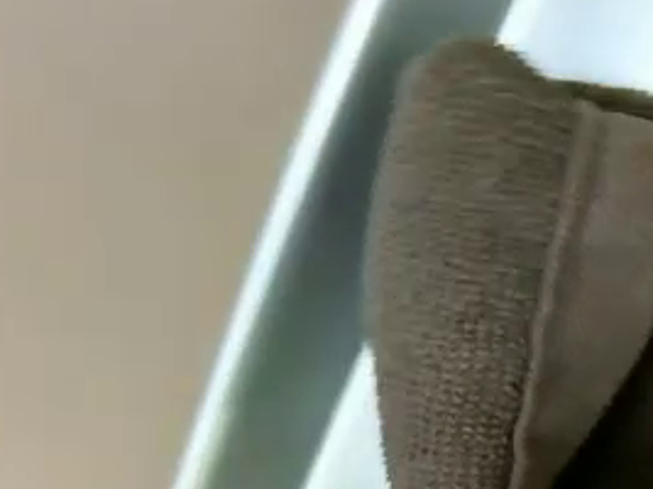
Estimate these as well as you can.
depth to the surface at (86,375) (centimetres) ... 23.1
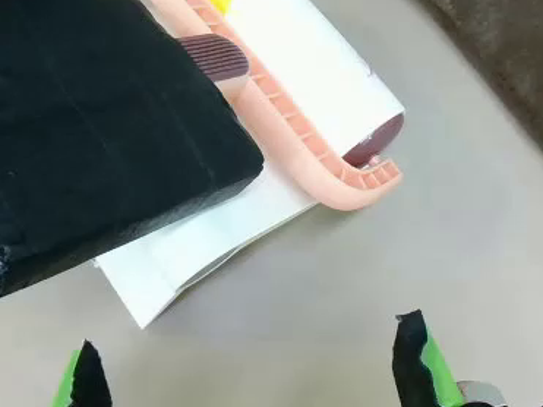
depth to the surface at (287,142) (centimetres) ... 18.4
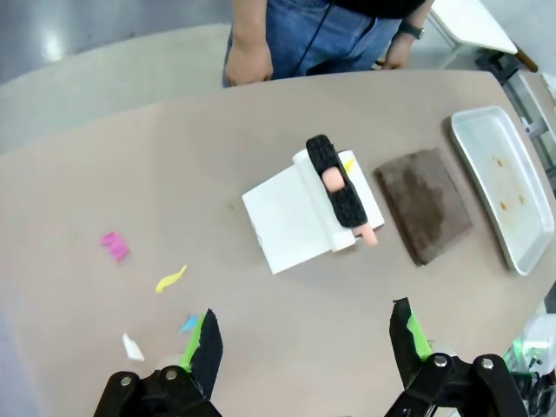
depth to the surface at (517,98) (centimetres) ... 258.4
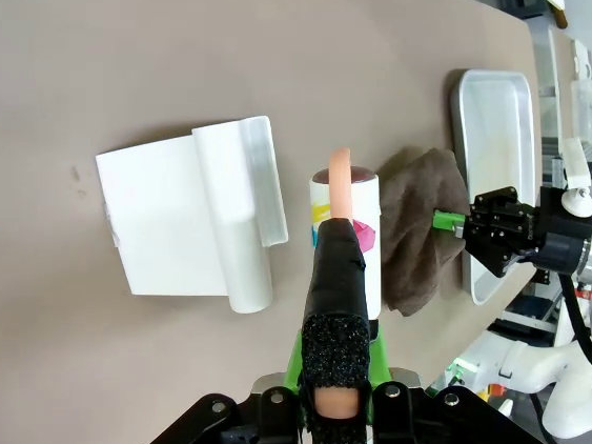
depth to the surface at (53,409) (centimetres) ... 22.7
